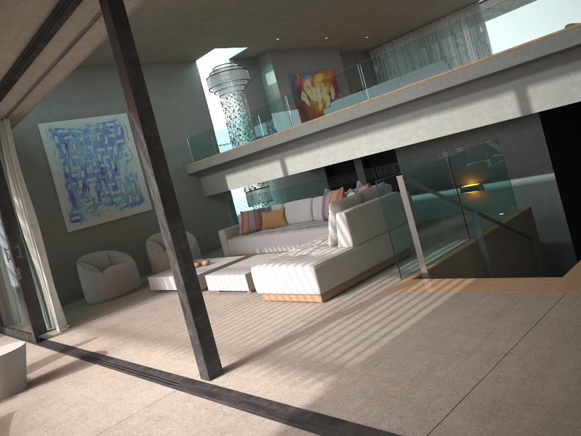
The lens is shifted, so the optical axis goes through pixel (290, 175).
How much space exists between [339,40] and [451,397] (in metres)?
11.9

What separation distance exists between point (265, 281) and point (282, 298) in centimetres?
25

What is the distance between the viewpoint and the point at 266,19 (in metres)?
9.98

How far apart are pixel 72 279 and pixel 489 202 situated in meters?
7.22

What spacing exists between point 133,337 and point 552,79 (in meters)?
5.39

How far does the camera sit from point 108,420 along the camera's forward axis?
3384 millimetres

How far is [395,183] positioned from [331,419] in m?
2.84

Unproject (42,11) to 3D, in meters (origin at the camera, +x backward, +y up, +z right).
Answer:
(-3.82, 1.25, -1.89)

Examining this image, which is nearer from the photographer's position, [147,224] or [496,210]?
[496,210]

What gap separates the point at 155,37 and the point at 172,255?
6.74 m

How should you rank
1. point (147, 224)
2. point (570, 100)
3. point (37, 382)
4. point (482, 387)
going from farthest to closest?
point (147, 224), point (570, 100), point (37, 382), point (482, 387)

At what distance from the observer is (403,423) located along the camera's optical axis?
7.78 ft

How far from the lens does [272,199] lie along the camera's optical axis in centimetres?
1034

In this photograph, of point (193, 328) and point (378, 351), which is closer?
point (378, 351)

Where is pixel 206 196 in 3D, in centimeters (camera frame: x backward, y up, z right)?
(-1124, -47, -188)

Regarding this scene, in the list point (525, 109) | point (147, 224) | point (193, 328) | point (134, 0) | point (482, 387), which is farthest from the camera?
point (147, 224)

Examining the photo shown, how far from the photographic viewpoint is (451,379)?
2665mm

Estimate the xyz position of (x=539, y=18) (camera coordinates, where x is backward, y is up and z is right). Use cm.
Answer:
(-548, 172, 273)

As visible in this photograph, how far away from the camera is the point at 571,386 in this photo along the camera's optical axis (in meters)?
2.31

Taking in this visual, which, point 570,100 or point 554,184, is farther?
point 554,184

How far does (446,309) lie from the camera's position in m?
3.72

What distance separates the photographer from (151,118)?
3.58m

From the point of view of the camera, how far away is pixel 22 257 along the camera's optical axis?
6.82 metres
